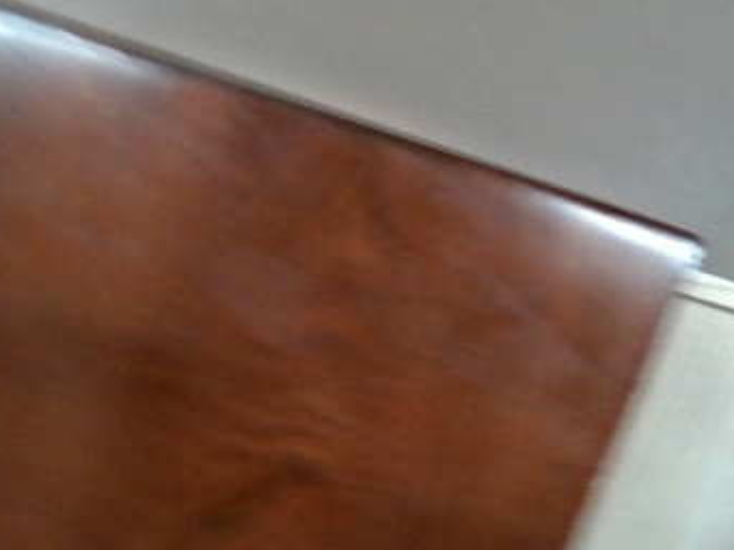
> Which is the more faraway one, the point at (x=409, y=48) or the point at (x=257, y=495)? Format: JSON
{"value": "point at (x=409, y=48)"}
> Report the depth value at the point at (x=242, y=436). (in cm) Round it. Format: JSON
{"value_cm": 28}
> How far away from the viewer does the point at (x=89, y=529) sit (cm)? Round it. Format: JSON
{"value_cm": 28}
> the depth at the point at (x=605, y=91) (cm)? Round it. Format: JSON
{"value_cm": 48}
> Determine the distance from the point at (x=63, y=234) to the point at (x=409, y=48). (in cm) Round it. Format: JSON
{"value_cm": 26}
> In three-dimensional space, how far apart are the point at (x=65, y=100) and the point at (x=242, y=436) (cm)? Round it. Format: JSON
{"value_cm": 12}
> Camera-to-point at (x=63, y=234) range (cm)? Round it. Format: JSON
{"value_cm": 27}
